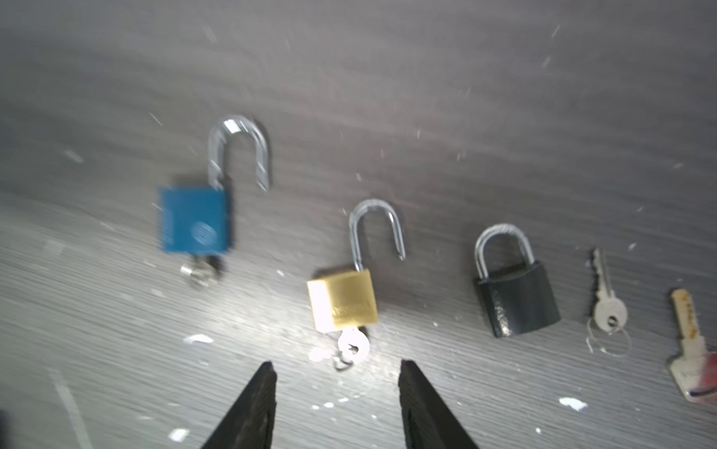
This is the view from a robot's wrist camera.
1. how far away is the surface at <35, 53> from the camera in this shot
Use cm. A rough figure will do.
approximately 15 cm
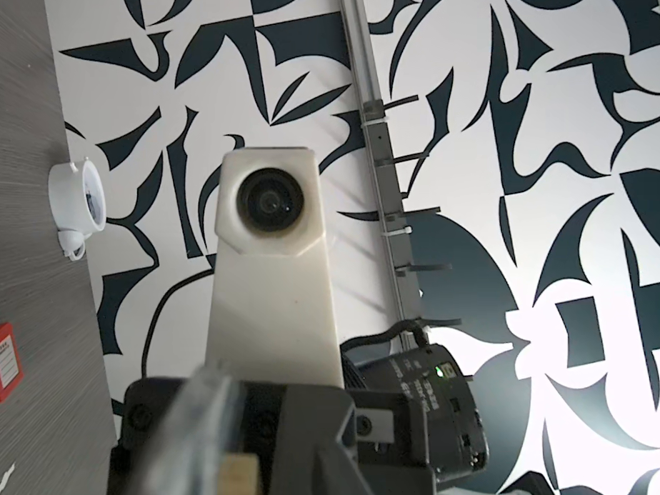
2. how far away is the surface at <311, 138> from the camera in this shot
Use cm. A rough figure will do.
approximately 73 cm
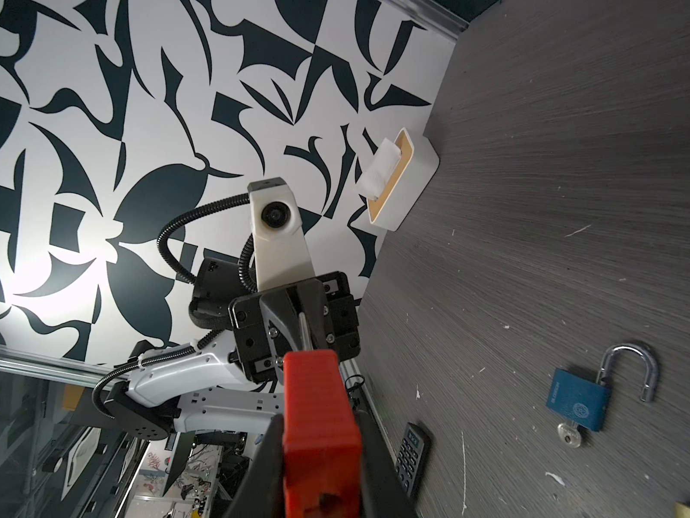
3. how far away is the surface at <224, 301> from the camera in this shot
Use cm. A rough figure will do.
approximately 28 cm
